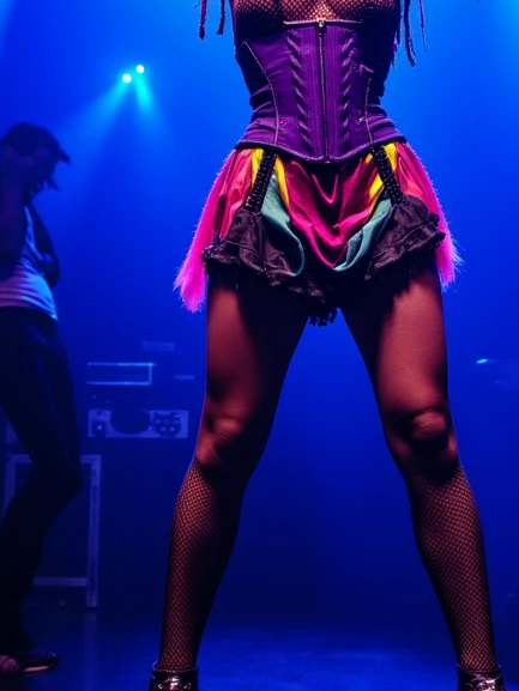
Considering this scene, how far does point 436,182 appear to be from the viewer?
24.0 ft

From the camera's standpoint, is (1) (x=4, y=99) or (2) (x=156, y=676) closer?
(2) (x=156, y=676)

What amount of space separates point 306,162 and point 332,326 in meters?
5.13

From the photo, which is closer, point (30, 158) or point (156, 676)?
point (156, 676)

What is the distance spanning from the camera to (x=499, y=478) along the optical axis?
621 cm

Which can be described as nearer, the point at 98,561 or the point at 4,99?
the point at 98,561

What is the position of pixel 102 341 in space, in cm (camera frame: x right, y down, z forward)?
(-120, -4, 717)

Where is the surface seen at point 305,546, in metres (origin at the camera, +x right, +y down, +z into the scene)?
(0.31, 1.33, 6.29)

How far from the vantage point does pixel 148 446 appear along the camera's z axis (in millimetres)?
5789

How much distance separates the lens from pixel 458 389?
6562 millimetres

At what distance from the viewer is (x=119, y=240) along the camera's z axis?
7.52 meters

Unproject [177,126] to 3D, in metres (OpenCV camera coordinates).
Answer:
(-0.69, -1.84, 7.61)

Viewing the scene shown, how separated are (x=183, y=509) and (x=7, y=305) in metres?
2.01

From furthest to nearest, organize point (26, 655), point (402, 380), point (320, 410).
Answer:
point (320, 410), point (26, 655), point (402, 380)

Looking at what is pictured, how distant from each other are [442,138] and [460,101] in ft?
1.10

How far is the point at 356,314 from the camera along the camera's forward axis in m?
1.77

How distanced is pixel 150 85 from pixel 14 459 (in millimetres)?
3516

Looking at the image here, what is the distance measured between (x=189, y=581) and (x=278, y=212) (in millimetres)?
690

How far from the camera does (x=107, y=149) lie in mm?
7587

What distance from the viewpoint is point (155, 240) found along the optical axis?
7524 mm

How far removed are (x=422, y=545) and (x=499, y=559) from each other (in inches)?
175

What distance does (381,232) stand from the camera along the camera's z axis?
1.71 m

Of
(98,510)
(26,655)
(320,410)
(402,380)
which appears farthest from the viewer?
(320,410)
